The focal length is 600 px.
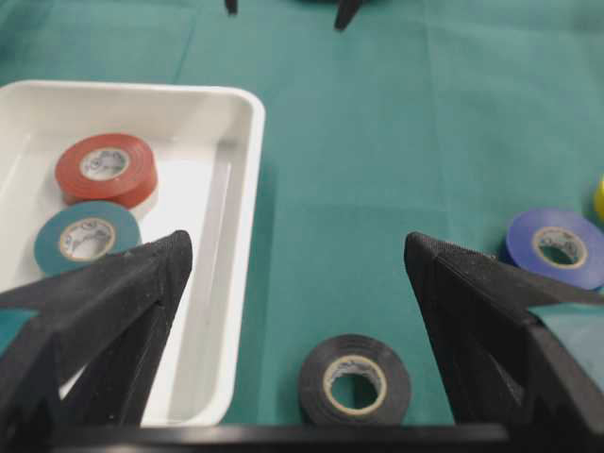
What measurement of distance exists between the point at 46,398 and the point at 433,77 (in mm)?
547

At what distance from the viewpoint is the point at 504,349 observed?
3.97 inches

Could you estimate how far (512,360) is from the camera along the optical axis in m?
0.098

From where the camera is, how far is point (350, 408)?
0.369 m

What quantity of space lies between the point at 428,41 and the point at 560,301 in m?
0.564

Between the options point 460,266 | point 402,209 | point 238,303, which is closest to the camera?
point 460,266

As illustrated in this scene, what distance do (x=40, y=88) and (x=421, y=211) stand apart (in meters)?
0.330

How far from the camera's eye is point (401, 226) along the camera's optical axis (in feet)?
1.518

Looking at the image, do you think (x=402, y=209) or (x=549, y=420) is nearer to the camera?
(x=549, y=420)

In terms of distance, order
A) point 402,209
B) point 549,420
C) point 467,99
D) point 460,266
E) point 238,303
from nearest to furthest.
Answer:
point 549,420 → point 460,266 → point 238,303 → point 402,209 → point 467,99

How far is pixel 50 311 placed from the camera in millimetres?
102

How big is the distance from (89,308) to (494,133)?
49.0cm

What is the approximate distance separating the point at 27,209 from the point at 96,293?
1.282 feet

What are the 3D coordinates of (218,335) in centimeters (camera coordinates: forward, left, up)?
(37.1, 4.6, -7.0)

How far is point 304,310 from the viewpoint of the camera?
0.413m

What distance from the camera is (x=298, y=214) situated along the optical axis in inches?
18.44

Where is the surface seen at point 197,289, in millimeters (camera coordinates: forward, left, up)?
(420, 67, -47)

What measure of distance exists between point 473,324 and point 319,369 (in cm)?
26.0

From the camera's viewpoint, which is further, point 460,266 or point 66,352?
point 460,266

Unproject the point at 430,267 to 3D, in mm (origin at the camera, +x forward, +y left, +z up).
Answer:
(141, -32, -11)

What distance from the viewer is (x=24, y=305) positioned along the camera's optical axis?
105 mm

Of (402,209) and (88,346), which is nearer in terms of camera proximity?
(88,346)

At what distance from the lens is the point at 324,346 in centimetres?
37.5
